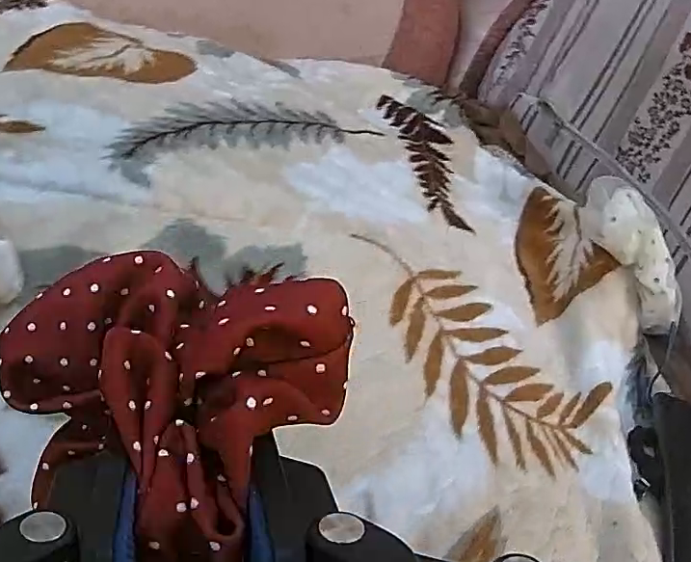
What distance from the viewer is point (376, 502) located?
0.220 m

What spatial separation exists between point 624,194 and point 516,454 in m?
0.248

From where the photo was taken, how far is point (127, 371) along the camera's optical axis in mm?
98

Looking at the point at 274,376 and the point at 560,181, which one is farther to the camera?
the point at 560,181

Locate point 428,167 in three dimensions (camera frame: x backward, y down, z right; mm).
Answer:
(-487, -93, 72)

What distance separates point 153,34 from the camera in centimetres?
49.5

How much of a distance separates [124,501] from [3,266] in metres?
0.154

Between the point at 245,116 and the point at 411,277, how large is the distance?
0.177 metres

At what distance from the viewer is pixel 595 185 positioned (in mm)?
439

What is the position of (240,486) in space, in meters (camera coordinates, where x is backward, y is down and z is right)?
(-0.088, 0.032, -0.015)

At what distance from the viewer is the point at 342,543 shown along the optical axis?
76 millimetres

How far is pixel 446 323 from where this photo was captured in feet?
1.111

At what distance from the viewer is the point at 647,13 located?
0.517m

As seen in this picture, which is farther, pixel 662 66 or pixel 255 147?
pixel 662 66

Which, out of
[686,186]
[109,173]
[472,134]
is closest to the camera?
[109,173]

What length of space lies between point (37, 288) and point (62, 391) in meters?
0.129

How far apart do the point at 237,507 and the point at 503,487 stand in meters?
0.200

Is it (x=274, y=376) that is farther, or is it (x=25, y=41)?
(x=25, y=41)

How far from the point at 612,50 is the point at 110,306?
60.3 cm

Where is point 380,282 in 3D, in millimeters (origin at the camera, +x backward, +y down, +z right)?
(-331, 1, 20)

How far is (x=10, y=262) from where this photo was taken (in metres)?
0.200

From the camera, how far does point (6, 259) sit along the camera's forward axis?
0.199 meters

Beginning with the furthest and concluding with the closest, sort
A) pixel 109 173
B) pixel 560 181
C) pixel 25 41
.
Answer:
pixel 560 181 > pixel 25 41 > pixel 109 173
